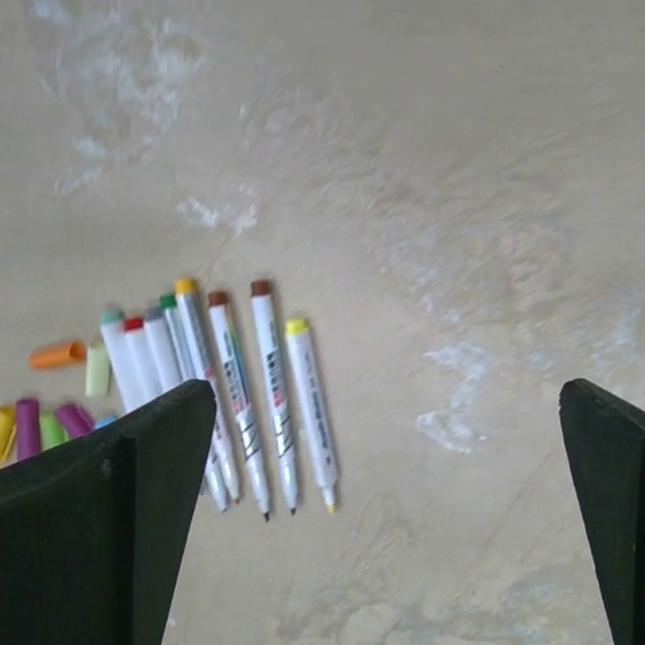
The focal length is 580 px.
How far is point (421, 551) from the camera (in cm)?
32.7
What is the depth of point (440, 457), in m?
0.313
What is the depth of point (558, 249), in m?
0.279
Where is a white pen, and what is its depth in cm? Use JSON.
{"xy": [261, 288], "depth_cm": 30.2}
